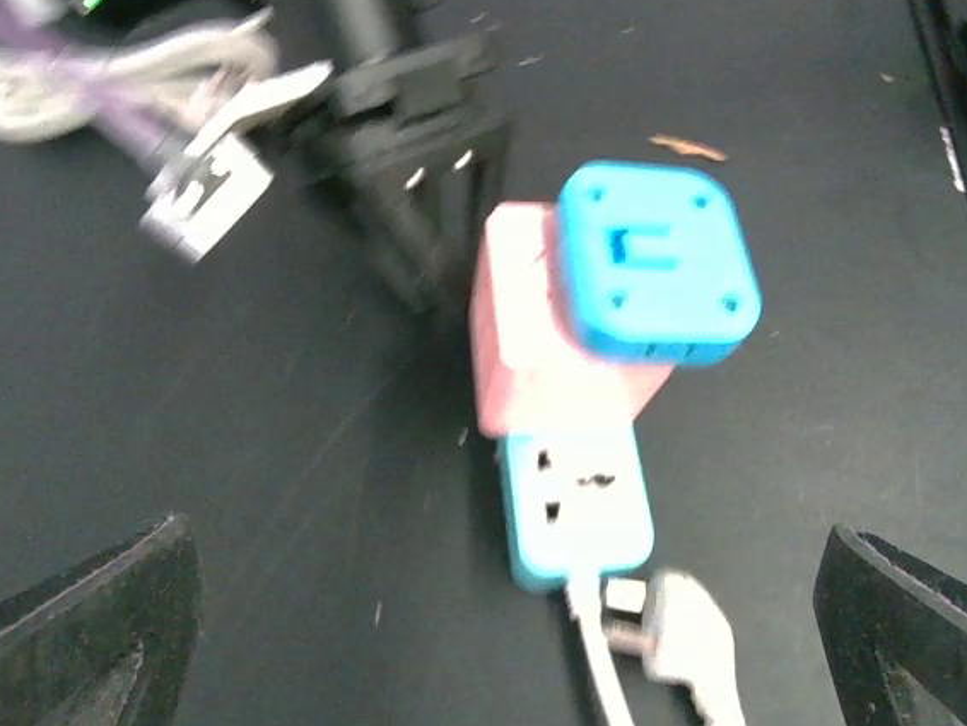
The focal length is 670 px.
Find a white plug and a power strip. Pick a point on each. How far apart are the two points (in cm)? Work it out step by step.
White plug: at (682, 643), depth: about 23.1 cm
Power strip: at (576, 497), depth: about 24.5 cm
Offset in the image plane: about 5.9 cm
Depth offset = 24.5 - 23.1 = 1.4 cm
Straight-line distance = sqrt(offset in the image plane^2 + depth offset^2) = sqrt(5.9^2 + 1.4^2) = 6.1 cm
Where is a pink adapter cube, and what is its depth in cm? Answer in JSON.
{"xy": [537, 381], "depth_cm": 21.6}
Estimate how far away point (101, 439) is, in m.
0.30
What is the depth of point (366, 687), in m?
0.25
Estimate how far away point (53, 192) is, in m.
0.38
